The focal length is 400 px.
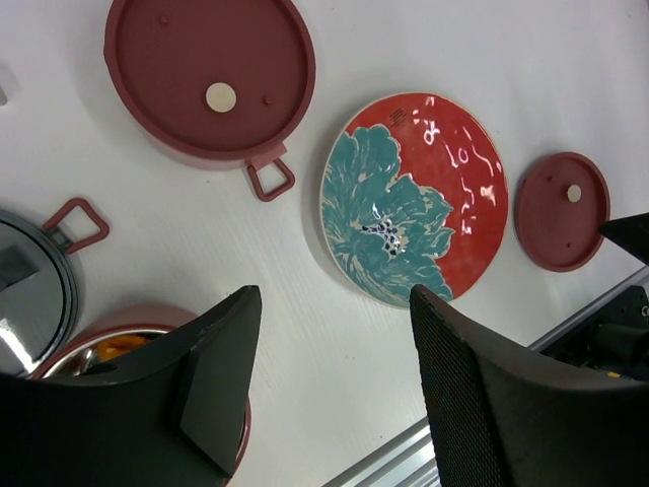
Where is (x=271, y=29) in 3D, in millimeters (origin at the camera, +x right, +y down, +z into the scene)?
(-44, -162, 298)

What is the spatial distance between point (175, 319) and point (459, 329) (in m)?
0.244

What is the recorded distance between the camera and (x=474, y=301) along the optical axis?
1.474 ft

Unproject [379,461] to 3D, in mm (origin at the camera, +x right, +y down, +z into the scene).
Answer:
(53, 232, 421)

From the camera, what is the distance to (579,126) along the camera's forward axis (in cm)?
48.9

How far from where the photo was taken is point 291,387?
1.258 feet

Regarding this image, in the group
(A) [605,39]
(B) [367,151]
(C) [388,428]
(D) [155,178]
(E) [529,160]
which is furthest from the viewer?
(A) [605,39]

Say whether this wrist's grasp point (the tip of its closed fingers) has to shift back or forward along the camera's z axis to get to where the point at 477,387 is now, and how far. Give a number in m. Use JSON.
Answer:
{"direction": "back", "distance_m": 0.070}

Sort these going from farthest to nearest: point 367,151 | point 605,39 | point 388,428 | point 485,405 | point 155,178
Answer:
point 605,39
point 388,428
point 367,151
point 155,178
point 485,405

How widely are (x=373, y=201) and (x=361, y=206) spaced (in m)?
0.014

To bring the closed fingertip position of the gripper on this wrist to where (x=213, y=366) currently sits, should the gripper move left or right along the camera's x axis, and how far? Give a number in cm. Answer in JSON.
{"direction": "left", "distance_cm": 2.9}

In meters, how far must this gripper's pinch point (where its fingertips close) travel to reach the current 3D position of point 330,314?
0.249

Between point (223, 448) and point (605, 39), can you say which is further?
point (605, 39)

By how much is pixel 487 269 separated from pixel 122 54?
1.324ft

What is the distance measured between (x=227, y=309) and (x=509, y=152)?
1.416 ft

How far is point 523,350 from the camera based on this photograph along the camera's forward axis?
87mm

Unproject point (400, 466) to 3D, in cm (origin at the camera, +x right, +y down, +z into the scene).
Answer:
(7.7, 24.2, 42.8)

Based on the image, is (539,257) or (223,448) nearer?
(223,448)

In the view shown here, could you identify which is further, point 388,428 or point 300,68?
point 388,428

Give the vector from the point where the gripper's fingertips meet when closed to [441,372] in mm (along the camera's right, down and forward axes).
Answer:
(29, 15, -44)

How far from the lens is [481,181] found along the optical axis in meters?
0.424

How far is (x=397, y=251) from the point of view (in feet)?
1.319

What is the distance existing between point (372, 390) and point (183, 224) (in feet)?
0.825

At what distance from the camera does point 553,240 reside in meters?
0.480

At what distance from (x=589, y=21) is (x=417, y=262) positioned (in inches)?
15.03

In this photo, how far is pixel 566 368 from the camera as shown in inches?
2.97

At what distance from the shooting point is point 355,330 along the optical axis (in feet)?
1.321
